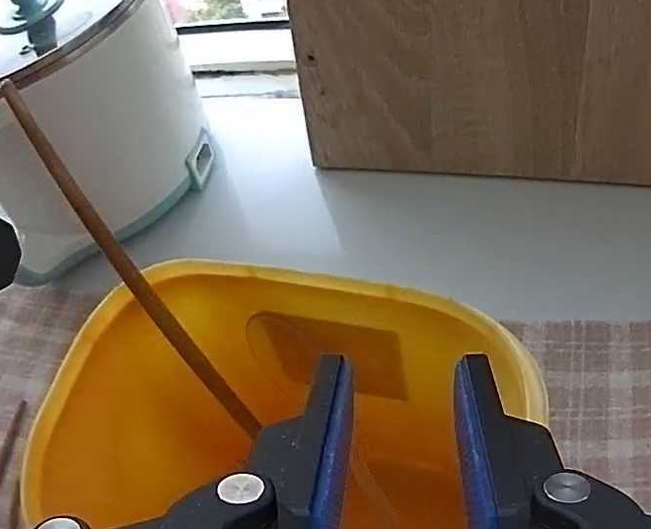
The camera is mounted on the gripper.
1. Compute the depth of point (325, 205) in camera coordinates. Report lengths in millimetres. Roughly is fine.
394
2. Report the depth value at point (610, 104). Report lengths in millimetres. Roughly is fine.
321
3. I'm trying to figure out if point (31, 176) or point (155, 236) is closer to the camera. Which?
point (31, 176)
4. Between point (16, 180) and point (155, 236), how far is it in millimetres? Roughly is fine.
109
